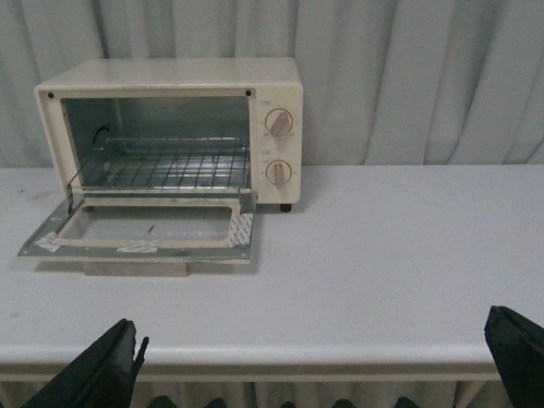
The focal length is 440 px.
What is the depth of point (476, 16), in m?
0.69
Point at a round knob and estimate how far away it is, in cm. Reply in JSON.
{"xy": [278, 120], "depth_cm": 58.4}
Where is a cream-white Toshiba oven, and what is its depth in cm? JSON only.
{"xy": [169, 148], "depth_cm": 78.4}
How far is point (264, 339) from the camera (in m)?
0.45
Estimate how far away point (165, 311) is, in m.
0.48
